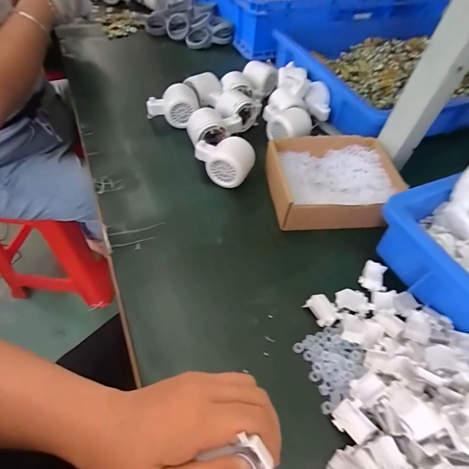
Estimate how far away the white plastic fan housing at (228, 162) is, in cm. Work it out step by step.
Edge pixels: (194, 156), (255, 156)
True span ≈ 8.7 cm
Span in the image = 255 - 194 = 61 px
Focal length ≈ 300 px
Distance from the camera = focal length × true span / span in the image = 300 × 8.7 / 61 = 42.8 cm
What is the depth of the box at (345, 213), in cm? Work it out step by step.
Edge pixels: (269, 189), (406, 184)
True span ≈ 19.6 cm
Span in the image = √((406 - 269)² + (189 - 184)²) = 137 px
Distance from the camera = focal length × true span / span in the image = 300 × 19.6 / 137 = 42.9 cm
